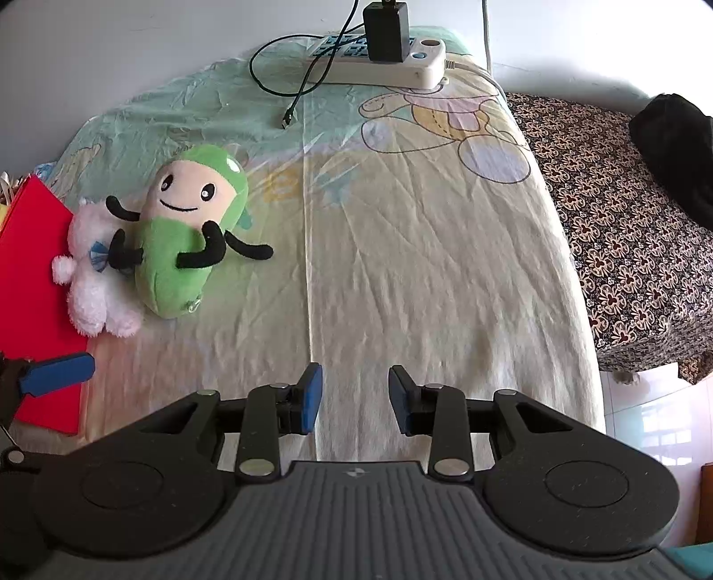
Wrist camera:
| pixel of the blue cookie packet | No blue cookie packet in this image. |
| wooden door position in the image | Can't see any wooden door. |
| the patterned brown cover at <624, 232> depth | 35 cm. |
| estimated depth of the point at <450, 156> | 26 cm. |
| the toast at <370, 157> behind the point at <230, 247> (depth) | No toast in this image. |
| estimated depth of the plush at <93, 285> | 19 cm. |
